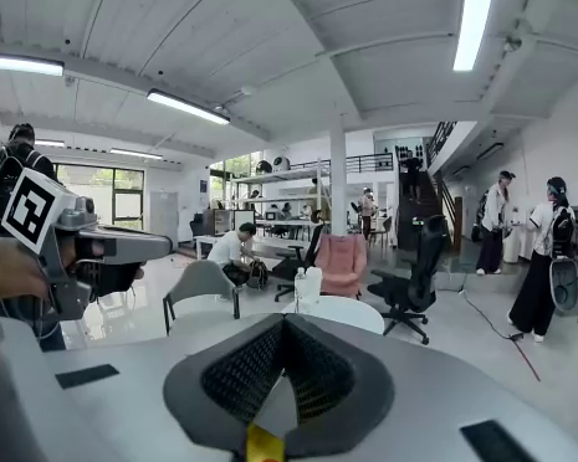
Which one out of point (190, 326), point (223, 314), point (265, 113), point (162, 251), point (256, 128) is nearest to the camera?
point (162, 251)

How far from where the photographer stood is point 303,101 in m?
2.56

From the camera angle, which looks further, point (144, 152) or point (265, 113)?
point (144, 152)

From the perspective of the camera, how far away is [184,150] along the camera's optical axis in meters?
4.07

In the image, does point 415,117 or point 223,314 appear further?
point 415,117

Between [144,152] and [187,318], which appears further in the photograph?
[144,152]

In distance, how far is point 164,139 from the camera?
336.4 cm

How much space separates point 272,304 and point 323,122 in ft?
10.44

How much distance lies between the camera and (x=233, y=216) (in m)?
3.41

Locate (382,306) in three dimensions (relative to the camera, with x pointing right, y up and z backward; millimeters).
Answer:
(1201, -975, -2213)

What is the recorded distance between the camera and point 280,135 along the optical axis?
3704mm

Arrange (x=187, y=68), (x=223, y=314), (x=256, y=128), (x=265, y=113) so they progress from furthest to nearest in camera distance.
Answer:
(x=256, y=128)
(x=265, y=113)
(x=187, y=68)
(x=223, y=314)

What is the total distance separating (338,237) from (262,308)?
145.9 centimetres

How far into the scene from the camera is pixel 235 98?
8.006 feet

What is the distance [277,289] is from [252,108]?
2.97 m

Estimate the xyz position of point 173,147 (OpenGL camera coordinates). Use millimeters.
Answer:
(-2769, 1999, -3826)

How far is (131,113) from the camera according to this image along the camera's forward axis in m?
2.31

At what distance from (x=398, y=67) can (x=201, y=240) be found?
380.0cm

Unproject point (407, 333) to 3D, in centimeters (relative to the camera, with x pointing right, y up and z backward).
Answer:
(119.6, -104.6, -161.0)

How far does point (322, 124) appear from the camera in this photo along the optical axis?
3165 millimetres

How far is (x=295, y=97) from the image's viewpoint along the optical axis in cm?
244.8

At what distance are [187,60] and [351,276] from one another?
319.7 cm

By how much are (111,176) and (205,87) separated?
4.49m
